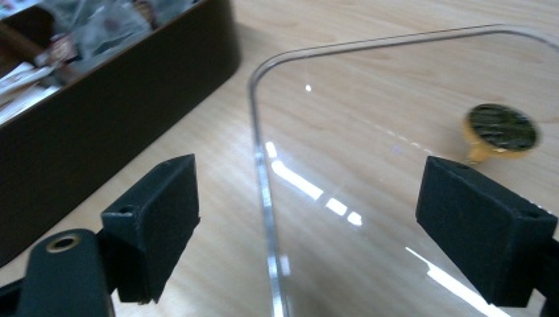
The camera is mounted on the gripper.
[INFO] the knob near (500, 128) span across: 1.3 inches
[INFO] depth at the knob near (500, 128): 5.6 inches
